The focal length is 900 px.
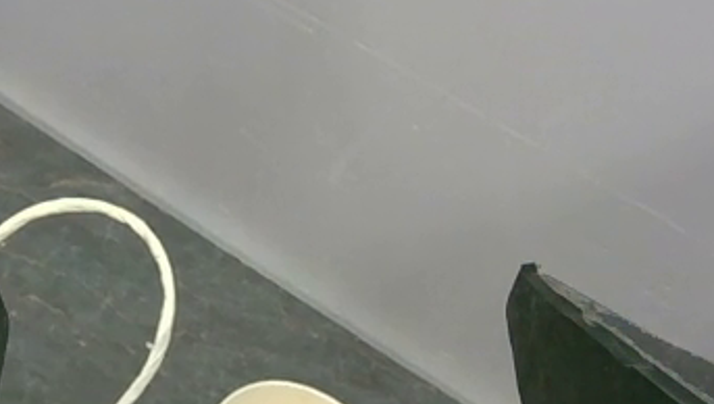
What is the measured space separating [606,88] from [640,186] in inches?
3.13

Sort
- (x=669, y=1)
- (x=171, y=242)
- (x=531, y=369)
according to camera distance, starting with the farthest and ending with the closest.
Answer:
(x=171, y=242), (x=669, y=1), (x=531, y=369)

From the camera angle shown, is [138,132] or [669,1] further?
[138,132]

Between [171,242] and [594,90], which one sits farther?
[171,242]

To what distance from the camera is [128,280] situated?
769 millimetres

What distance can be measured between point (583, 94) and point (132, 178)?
1.432 ft

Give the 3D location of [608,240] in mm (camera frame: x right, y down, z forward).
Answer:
(195, 30, 728)

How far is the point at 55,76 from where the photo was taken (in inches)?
34.78

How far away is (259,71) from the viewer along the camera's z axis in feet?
2.598

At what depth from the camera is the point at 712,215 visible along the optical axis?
2.262 feet

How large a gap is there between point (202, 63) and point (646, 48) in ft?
1.236

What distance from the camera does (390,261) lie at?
0.814 m

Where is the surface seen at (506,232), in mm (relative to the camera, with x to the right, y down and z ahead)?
(121, 25, 759)

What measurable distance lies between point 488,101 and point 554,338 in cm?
60.4

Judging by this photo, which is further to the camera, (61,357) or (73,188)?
(73,188)

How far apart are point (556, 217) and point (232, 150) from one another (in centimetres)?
29.7

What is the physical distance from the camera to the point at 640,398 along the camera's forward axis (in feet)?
0.337

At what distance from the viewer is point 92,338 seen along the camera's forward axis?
70.5cm

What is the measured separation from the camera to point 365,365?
2.620 feet

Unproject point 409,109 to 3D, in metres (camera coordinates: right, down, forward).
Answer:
(0.041, -0.077, 0.750)

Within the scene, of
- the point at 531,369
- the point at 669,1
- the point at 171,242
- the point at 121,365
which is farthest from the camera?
the point at 171,242

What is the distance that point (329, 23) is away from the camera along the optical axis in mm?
749

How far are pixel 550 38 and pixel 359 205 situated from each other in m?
0.223
